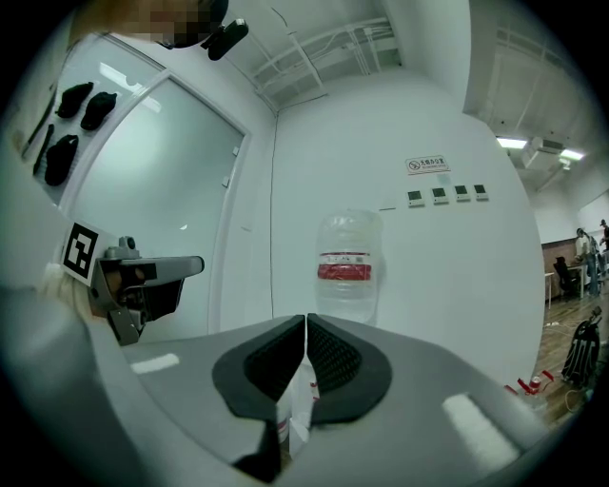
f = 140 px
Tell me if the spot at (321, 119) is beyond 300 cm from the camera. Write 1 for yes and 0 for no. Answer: 0
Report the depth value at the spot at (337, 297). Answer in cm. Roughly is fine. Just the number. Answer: 50
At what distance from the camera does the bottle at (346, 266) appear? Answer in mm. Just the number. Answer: 504
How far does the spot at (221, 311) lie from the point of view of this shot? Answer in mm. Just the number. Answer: 862
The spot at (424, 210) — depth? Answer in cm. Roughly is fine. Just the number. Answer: 61
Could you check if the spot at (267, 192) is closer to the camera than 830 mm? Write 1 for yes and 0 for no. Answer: 0
